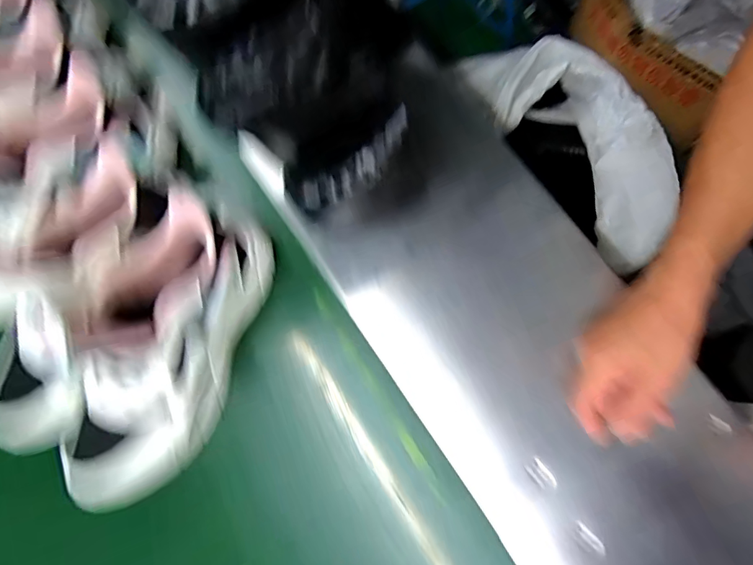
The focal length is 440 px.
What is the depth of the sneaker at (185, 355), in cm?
39.1
